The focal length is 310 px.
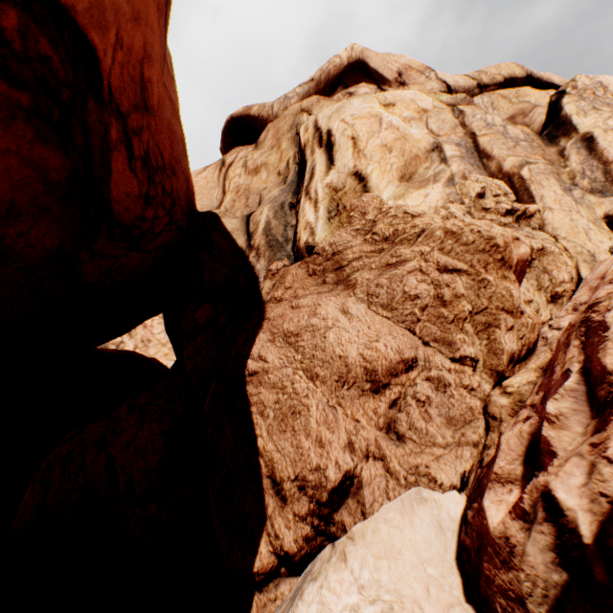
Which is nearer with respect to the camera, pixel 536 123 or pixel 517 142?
pixel 517 142

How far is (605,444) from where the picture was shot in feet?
5.61

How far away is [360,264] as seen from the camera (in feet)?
15.2

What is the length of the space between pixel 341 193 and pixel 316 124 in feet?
7.30

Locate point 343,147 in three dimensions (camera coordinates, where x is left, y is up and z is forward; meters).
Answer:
(-0.71, 3.05, 5.90)

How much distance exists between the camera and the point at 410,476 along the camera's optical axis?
10.8ft

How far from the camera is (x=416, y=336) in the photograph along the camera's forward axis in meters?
3.78

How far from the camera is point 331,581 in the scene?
290 centimetres

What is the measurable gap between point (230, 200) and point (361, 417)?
24.1ft

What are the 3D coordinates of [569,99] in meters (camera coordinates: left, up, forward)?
(-6.66, 5.25, 7.77)

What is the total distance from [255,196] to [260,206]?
1.08 metres

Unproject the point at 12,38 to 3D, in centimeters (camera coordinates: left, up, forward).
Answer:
(313, 286, 327)

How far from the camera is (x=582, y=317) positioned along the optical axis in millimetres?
2457

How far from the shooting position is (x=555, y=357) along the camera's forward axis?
9.00 ft

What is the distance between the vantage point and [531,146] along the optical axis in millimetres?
6914

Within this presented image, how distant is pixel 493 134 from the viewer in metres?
6.93

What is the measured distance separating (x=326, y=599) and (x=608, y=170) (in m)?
8.45

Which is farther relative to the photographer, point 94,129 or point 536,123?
point 536,123

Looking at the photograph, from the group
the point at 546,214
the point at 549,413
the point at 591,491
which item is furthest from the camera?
the point at 546,214

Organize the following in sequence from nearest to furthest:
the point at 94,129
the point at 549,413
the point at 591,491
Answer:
the point at 591,491 < the point at 549,413 < the point at 94,129

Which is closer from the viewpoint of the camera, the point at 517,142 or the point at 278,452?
the point at 278,452

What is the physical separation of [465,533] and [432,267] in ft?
9.13

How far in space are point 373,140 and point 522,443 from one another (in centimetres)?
561
